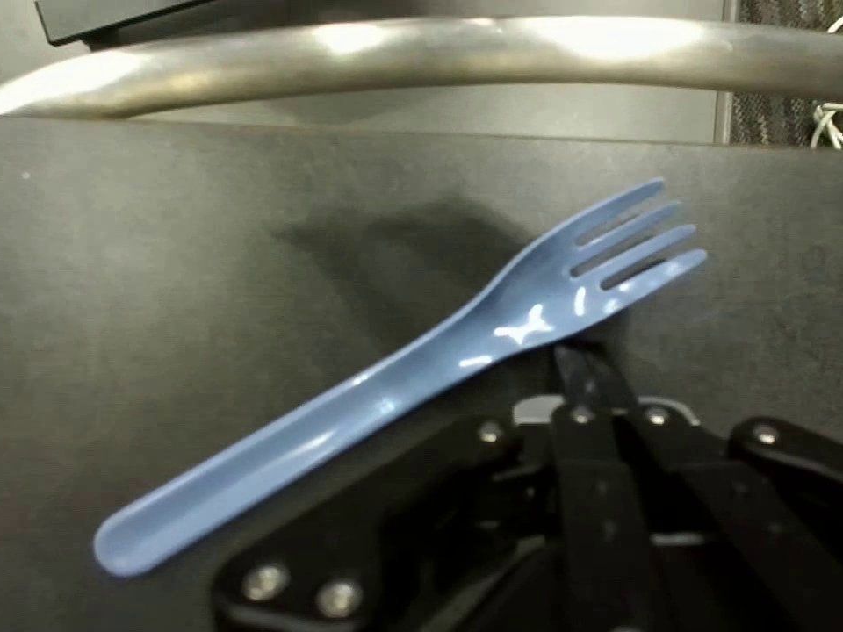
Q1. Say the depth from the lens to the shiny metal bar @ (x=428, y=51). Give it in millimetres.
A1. 237mm.

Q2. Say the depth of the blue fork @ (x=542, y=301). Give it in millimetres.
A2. 167mm.

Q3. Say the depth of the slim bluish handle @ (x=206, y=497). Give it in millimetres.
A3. 171mm.

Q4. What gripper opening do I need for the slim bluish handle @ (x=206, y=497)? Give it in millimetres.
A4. 16mm.

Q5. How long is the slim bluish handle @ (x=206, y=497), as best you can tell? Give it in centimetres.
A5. 11.9cm.

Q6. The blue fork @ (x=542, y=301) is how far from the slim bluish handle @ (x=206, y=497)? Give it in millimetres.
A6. 103mm.

